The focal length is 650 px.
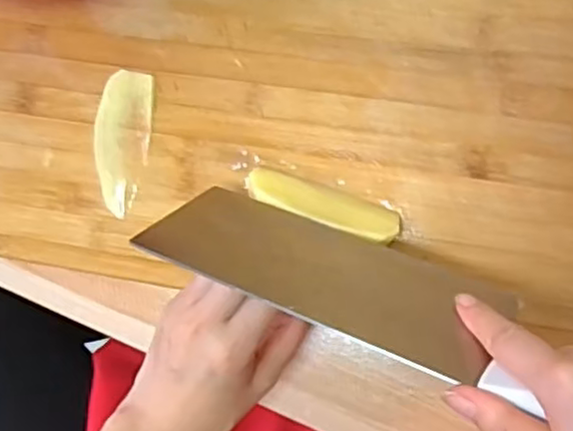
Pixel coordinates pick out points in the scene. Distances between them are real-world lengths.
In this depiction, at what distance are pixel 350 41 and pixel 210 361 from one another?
20.4 centimetres

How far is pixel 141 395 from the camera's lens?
36.9cm

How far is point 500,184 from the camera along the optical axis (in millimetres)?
383

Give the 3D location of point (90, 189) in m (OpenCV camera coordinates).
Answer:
(-0.124, -0.017, 0.430)

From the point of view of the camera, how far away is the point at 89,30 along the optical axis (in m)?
0.43

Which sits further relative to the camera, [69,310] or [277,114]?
[69,310]

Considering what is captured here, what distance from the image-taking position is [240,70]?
410 mm

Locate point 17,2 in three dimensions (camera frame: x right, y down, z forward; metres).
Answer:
(-0.179, -0.144, 0.445)

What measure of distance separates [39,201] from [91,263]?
0.05 metres

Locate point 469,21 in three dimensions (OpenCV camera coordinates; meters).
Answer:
(0.112, -0.119, 0.384)

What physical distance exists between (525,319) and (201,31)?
0.27m

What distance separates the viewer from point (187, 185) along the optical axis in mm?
415

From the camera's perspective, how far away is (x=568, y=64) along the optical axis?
0.37 m

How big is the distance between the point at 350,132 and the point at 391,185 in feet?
0.14

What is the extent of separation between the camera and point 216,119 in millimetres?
414

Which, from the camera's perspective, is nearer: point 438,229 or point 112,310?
point 438,229

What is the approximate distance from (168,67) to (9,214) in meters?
0.14

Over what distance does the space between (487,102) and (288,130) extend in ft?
0.40

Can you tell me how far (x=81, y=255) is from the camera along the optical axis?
430 mm

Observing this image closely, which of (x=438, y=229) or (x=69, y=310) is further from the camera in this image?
(x=69, y=310)

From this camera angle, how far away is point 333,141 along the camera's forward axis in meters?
0.40
